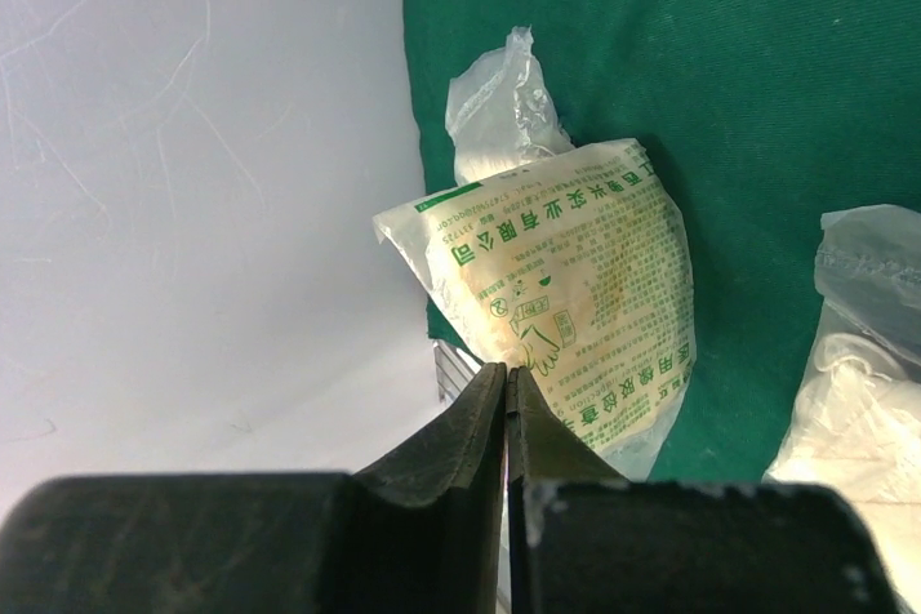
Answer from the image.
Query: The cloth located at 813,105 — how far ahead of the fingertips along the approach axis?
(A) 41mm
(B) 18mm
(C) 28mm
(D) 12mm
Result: (A) 41mm
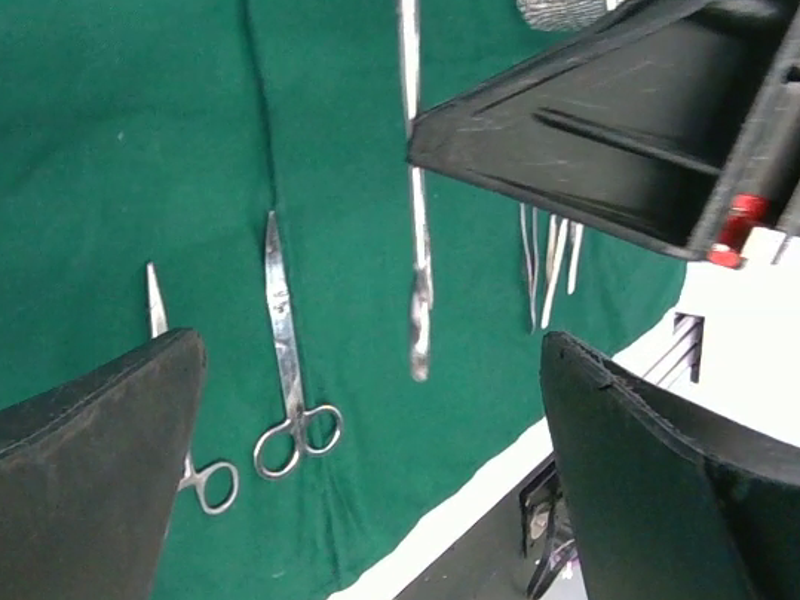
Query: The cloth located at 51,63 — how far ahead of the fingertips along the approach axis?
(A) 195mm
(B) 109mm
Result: (B) 109mm
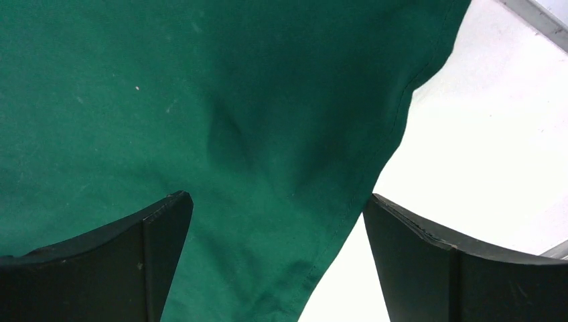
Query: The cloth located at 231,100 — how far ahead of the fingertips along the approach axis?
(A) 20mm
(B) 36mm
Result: (B) 36mm
